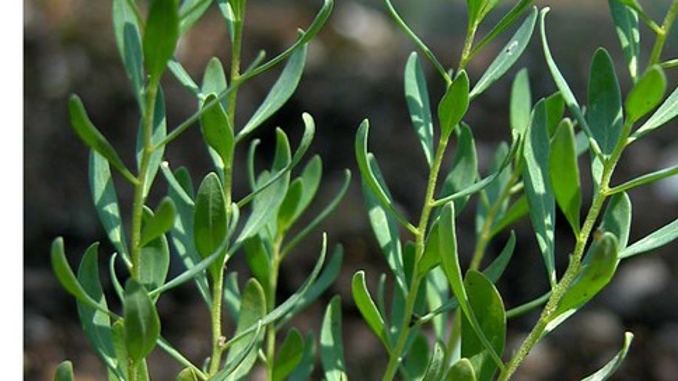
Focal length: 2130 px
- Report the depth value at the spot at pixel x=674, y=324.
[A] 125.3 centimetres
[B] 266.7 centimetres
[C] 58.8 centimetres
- [C]
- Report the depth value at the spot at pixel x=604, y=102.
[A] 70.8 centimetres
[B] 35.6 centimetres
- [B]
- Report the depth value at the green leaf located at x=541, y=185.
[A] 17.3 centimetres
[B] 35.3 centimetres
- [B]
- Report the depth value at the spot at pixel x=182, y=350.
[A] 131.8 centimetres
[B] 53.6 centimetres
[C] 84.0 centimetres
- [B]
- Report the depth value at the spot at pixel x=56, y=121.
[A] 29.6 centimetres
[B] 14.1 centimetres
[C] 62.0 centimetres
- [C]
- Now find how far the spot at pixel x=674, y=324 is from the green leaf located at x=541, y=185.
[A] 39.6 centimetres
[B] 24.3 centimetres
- [B]
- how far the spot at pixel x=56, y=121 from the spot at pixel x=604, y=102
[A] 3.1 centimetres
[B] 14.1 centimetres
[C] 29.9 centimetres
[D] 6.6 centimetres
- [C]
